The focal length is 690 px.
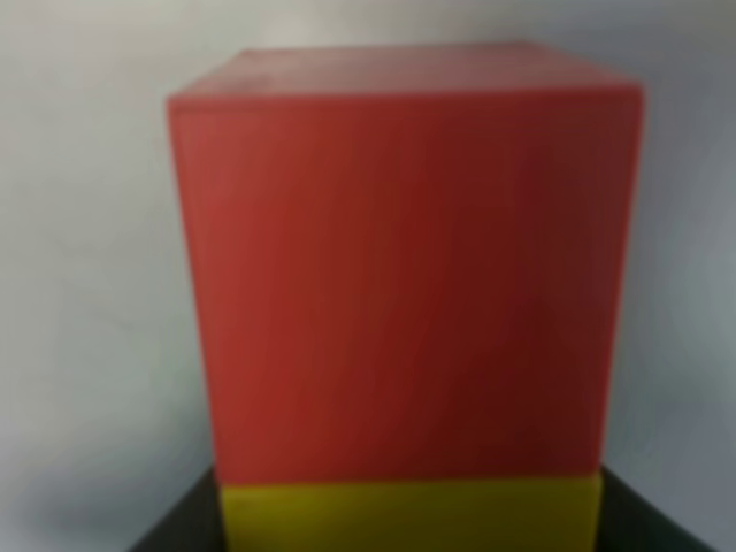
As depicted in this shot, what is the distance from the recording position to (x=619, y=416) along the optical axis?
14.2cm

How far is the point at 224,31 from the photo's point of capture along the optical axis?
0.365 ft

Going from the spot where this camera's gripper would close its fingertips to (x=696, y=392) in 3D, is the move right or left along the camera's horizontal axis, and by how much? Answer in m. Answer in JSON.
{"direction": "right", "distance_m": 0.061}

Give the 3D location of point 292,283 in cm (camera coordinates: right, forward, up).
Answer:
(-0.8, 7.8, 0.0)

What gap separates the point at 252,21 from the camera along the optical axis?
0.363 feet

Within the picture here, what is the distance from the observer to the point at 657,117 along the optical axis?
11.8 centimetres

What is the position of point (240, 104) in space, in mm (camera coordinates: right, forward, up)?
(-12, 70, 18)

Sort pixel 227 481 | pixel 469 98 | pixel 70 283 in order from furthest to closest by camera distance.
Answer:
pixel 70 283, pixel 227 481, pixel 469 98

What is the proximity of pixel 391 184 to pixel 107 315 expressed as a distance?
0.246ft

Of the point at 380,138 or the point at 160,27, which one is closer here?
the point at 380,138

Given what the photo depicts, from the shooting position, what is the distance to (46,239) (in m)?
0.12

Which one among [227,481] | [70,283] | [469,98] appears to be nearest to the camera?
[469,98]

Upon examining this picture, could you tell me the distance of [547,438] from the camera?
0.09 metres

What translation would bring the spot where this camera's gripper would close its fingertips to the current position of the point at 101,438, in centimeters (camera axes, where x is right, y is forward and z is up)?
(-5.7, 1.9, -0.1)

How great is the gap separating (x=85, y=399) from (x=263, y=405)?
65 mm

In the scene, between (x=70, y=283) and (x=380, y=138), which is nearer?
(x=380, y=138)

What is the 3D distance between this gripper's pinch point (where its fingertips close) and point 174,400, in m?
0.05

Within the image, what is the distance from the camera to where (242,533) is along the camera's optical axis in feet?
0.31

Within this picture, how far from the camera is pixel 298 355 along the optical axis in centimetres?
8.2

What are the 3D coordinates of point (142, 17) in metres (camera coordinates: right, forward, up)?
(-0.035, 0.110, 0.041)

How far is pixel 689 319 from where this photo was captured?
0.13 m

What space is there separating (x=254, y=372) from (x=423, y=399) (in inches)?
0.82

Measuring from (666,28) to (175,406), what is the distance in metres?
0.11

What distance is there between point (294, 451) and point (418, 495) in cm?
1.7

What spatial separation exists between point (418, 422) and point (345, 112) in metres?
0.04
